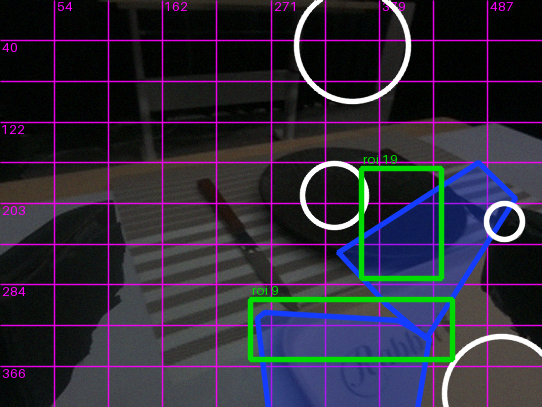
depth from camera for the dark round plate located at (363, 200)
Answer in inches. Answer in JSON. {"answer_in": 15.3}
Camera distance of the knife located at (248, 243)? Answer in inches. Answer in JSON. {"answer_in": 12.8}
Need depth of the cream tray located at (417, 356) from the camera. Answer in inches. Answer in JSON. {"answer_in": 9.5}
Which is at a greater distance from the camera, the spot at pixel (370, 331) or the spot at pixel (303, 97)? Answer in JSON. {"answer": "spot at pixel (303, 97)"}
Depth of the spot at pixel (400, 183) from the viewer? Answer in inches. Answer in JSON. {"answer_in": 16.4}
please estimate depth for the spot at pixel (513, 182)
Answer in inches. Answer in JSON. {"answer_in": 18.5}
